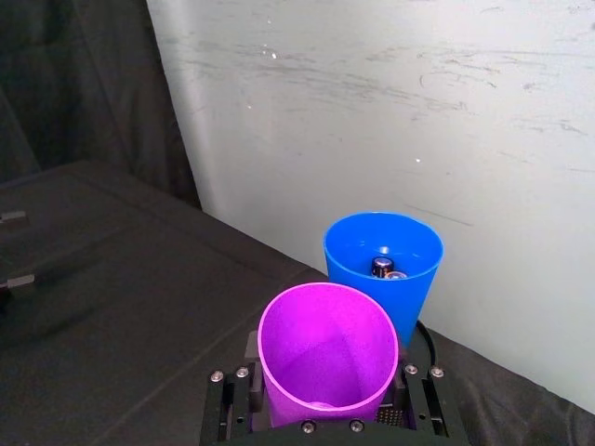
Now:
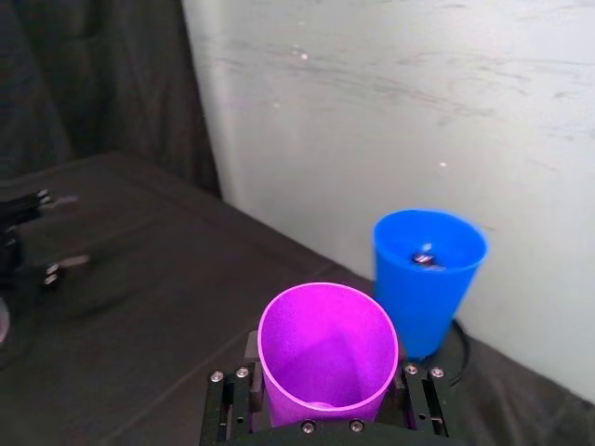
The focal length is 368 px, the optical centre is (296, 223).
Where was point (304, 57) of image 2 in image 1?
[274, 56]
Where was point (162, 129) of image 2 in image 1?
[133, 136]
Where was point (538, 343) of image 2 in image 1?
[521, 337]
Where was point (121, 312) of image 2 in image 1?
[80, 330]
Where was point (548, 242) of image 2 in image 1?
[524, 235]
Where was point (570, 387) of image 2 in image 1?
[553, 380]
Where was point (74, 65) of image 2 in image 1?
[34, 72]
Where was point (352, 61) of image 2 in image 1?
[322, 59]
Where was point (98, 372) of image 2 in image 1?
[51, 397]
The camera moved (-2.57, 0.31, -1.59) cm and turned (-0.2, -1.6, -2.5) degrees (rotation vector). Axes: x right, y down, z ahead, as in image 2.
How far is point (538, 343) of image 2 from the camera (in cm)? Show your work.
Match in image 1: (521, 337)
Lens distortion: small
With the camera's turn undone = (521, 337) rotated by (0.2, 1.6, 2.5) degrees = (530, 348)
Parallax in x = 530 - 538 = -8 px, too small to triangulate
Estimated depth ≈ 64.6 cm
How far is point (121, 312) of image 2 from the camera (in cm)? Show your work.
Match in image 1: (80, 330)
Lens distortion: small
With the camera's turn undone = (80, 330) rotated by (0.2, 1.6, 2.5) degrees = (89, 318)
Parallax in x = 89 - 121 = -32 px
Pixels from centre = 89 - 296 = -207 px
Depth = (focal length · move right - pixels from centre · move ahead) / parallax = (368 · (-2.57) - (-207) · (-1.59)) / (-32) = (-945.76 - 329.13) / (-32) = -1274.89 / (-32) = 39.8 cm
